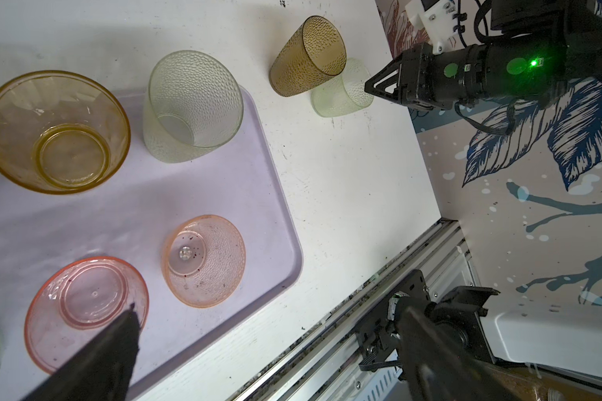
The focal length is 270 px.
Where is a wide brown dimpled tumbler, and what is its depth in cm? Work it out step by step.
Position in the image: (297, 62)
Edge pixels: (286, 42), (329, 79)
Size in pixels = sqrt((329 - 286)**2 + (79 - 42)**2) = 57 px
Real size ~ 7.0 cm
Depth = focal length * real size / size in pixels = 270 * 7.0 / 57 = 33.2 cm
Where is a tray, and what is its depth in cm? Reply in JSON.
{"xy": [29, 232], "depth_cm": 23.5}
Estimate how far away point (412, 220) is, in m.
0.55
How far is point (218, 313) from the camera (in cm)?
30.9
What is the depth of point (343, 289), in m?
0.42
